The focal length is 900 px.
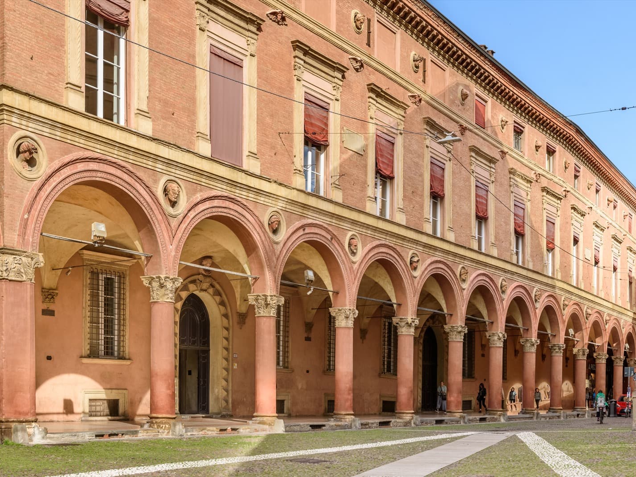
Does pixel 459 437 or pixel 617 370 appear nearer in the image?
pixel 459 437

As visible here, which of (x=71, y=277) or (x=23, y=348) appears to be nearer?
(x=23, y=348)

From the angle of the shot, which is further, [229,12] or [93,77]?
[229,12]

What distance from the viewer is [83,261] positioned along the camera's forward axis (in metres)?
20.6

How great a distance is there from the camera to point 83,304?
20731mm

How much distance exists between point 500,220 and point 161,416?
2005 centimetres

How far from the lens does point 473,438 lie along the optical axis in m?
19.1

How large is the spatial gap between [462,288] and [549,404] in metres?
17.1

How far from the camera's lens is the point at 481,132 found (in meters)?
33.2

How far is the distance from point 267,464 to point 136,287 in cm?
1017

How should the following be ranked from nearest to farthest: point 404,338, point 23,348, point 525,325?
point 23,348
point 404,338
point 525,325

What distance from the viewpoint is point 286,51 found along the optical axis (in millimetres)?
22476

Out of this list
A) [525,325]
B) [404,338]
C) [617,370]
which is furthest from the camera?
[617,370]

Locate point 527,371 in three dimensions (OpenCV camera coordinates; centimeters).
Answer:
(811, 516, 3485)

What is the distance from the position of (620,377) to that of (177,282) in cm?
3593

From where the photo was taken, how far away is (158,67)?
18.3 metres

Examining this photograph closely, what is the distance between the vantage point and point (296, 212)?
22229 mm

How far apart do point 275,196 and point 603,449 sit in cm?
946

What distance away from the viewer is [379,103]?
86.6ft

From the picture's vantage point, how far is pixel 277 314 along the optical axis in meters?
27.2

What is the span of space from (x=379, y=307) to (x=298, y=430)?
32.1ft

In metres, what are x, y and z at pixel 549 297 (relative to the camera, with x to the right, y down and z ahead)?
(9.81, 2.49, 38.28)

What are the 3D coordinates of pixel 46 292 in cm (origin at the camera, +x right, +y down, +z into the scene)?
(-603, 119, 1985)
